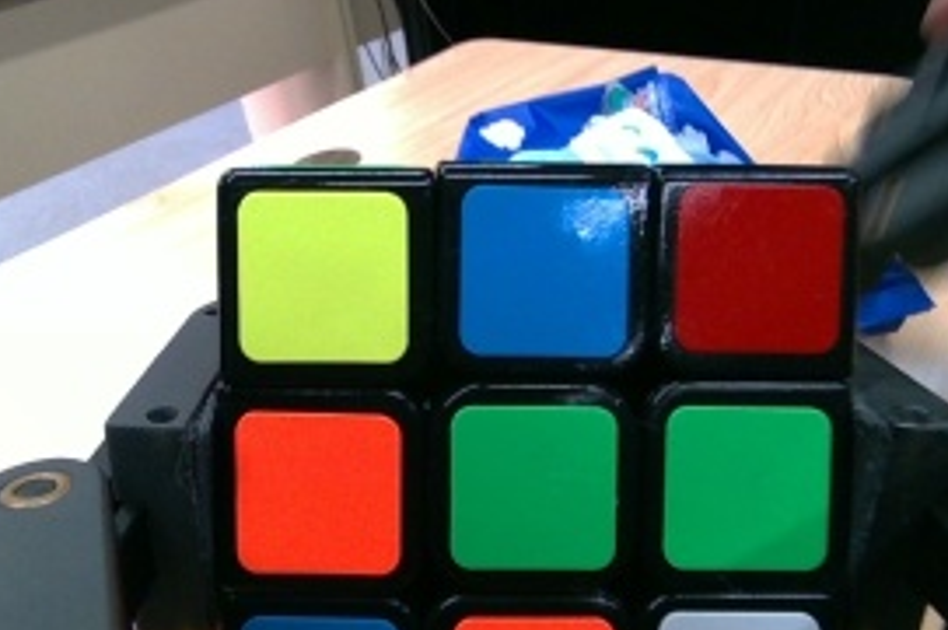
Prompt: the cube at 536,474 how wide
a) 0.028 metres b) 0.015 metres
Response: b)

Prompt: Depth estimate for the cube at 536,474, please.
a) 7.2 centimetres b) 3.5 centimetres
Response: a)

